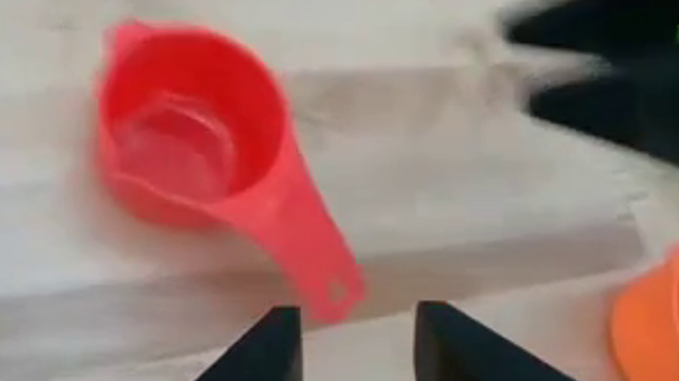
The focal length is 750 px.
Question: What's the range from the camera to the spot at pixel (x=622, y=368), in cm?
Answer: The spot at pixel (x=622, y=368) sits about 39.2 cm away.

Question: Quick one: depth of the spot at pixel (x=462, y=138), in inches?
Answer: The depth is 16.0 in.

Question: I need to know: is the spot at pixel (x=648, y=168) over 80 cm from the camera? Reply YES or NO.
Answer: NO

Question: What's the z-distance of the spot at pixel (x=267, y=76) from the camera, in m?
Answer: About 0.322 m from the camera.

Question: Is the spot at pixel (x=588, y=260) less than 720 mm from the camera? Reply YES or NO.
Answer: YES

